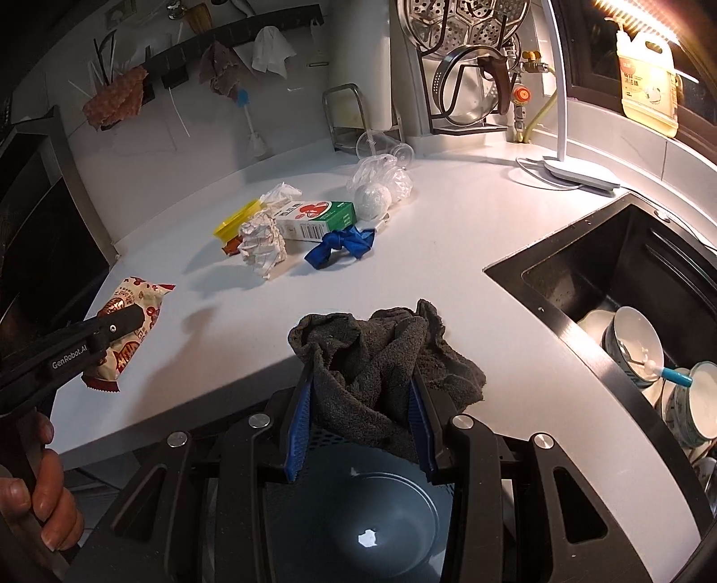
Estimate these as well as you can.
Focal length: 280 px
### Can you tell how far the pot-lid rack at (466, 90) is from the camera? Give it in inches. Format: JSON
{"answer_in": 15.3}

### Quick check: how far is the pot-lid rack at (466, 90) from point (166, 162)? Give it in inches. Format: JSON
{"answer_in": 27.1}

### Estimate depth: point (479, 361). Give it in inches. Format: JSON
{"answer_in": 6.1}

### So how far away from us is point (269, 78) in this picture? Give it in inches. Format: JSON
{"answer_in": 17.8}

### What's the camera's distance to point (184, 415)? Give it in inches. Format: JSON
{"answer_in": 6.6}

### closest to cam between point (342, 342) and point (293, 172)? Format: JSON
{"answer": "point (342, 342)"}

### Please report the distance between the lens and point (166, 162). Give it in inches. Format: JSON
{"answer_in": 18.7}

### Guess how far point (521, 461) is from the lens. Give it in inches. Format: JSON
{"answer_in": 2.4}

